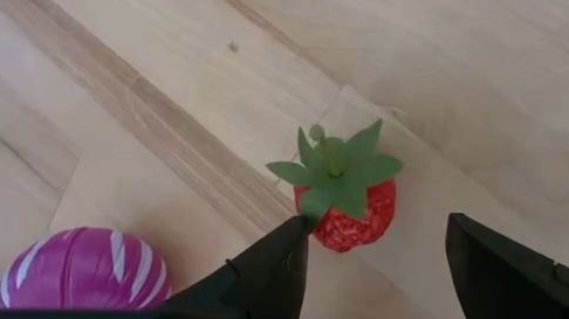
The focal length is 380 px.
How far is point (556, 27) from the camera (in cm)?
10.9
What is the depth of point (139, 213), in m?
0.163
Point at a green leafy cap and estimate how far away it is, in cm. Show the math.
Location: (342, 168)
Edge pixels: (281, 178), (401, 166)
Apparent size = sqrt((401 - 281)**2 + (178 - 166)**2) = 121 px
True size ~ 3.5 cm
Depth = focal length * true size / apparent size = 380 * 3.5 / 121 = 11.0 cm
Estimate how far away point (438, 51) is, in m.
0.119
